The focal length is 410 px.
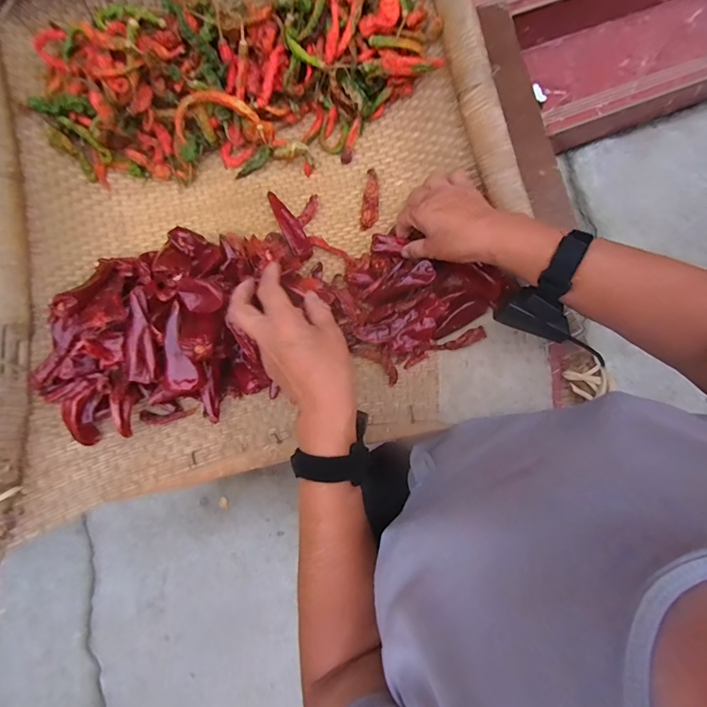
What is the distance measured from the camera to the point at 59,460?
1.404 ft

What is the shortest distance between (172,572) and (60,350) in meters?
0.926

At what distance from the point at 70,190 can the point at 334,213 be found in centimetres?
32.3

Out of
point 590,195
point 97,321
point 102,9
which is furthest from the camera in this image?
point 590,195

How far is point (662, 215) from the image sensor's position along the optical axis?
4.628ft

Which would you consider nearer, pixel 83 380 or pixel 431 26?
pixel 83 380

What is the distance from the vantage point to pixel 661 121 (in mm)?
1460

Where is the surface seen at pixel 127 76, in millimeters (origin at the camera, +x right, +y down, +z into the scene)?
(-256, -314, 460)

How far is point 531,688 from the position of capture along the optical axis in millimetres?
158

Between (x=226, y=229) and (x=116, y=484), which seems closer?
(x=116, y=484)

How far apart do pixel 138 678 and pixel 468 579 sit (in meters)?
1.247

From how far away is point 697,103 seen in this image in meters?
1.474

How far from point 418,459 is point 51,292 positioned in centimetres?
46.1

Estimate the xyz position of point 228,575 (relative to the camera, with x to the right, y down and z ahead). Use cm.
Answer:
(-35.6, 63.0, 115.3)

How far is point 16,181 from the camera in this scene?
0.452 metres

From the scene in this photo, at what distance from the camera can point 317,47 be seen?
0.501m

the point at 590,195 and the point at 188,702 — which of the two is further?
the point at 590,195

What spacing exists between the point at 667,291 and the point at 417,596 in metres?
0.301

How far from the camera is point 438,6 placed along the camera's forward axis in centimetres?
47.7

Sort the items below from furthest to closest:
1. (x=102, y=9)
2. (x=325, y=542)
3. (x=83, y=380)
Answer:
(x=102, y=9) → (x=83, y=380) → (x=325, y=542)

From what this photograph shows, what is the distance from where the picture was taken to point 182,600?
1110mm

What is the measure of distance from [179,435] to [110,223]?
292 millimetres

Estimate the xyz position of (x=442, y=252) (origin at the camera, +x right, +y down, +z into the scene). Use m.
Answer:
(0.094, -0.106, 0.428)
